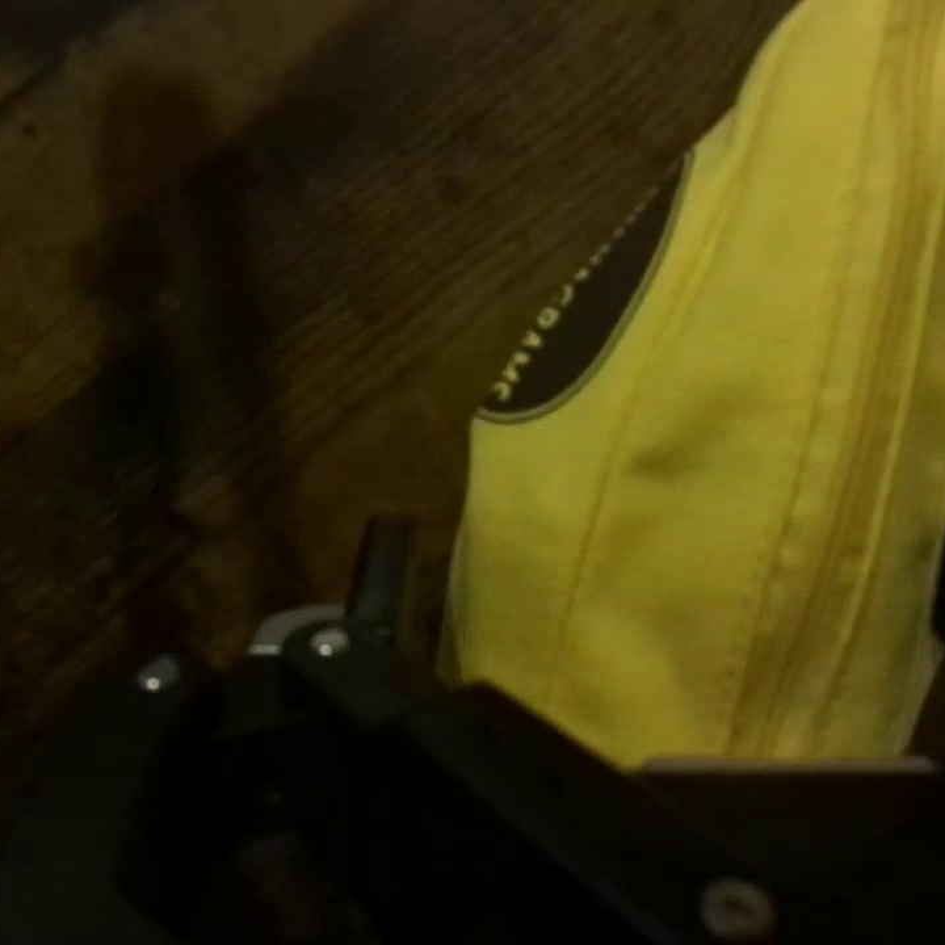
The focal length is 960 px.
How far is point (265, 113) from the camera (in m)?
0.173
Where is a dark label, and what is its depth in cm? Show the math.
Position in the image: (574, 332)
Edge pixels: (506, 421), (678, 197)
Size in pixels = sqrt((678 - 506)**2 + (421 - 197)**2) = 282 px
Actual size ~ 4.3 cm
Depth = focal length * actual size / size in pixels = 960 * 4.3 / 282 = 14.6 cm
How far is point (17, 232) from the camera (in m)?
0.179
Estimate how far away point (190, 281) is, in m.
0.181
